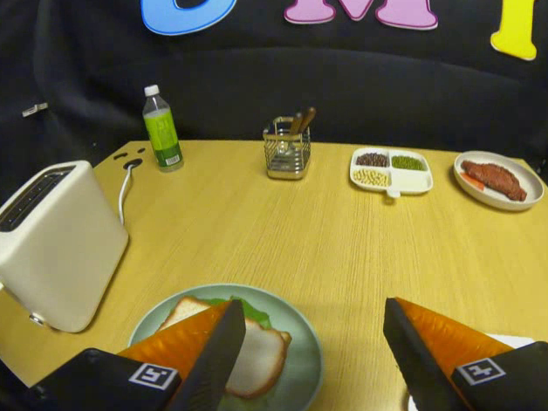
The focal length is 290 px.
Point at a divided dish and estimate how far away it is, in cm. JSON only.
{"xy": [390, 171], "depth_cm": 52.0}
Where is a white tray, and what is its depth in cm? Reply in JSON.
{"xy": [518, 341], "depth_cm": 22.0}
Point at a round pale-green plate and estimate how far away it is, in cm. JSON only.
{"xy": [291, 384], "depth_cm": 20.4}
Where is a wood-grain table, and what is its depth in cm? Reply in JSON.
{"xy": [318, 243], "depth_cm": 38.7}
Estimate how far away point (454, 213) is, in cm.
43.5
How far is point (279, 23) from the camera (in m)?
0.54
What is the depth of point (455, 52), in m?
0.54
